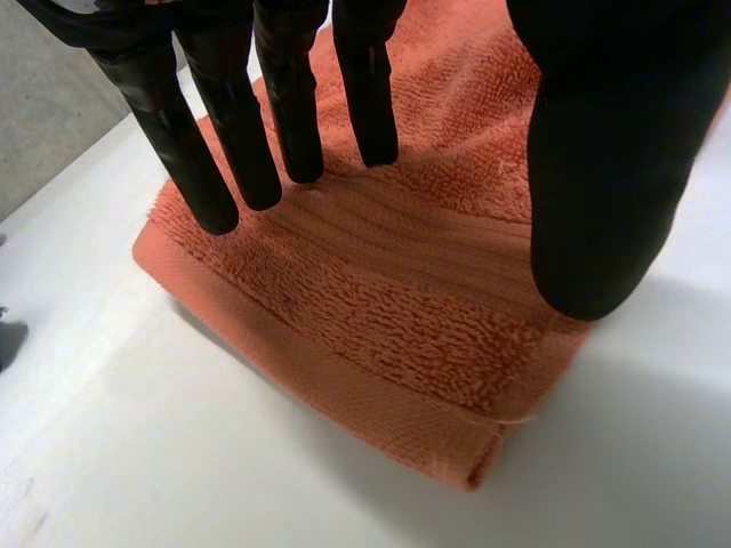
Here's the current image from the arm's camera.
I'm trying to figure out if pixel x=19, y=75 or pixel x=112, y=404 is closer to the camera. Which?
Pixel x=112, y=404.
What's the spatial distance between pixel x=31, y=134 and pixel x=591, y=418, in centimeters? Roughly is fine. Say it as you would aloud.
Seventy-three centimetres.
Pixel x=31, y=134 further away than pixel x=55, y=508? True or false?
True.
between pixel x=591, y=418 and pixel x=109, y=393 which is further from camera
Pixel x=109, y=393.
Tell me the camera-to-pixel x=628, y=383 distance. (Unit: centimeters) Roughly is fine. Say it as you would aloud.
Ten centimetres.
